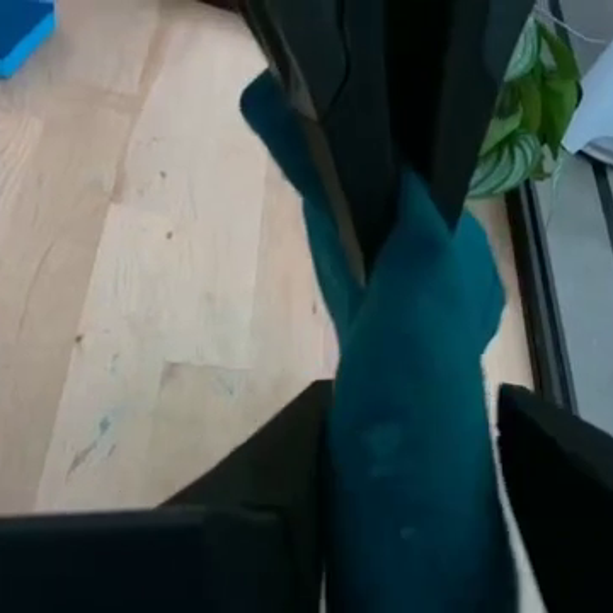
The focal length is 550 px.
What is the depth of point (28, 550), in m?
0.035
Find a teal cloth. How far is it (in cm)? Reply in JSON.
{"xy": [421, 561], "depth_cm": 7.2}
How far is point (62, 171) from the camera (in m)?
0.335
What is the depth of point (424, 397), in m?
0.077
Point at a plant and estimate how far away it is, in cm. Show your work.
Position in the image: (538, 99)
Endpoints: (510, 187), (557, 38)
Apparent size = √((557 − 510)² + (187 − 38)²) = 156 px
Actual size ≈ 9.8 cm
Distance = focal length × actual size / apparent size = 550 × 9.8 / 156 = 34.6 cm
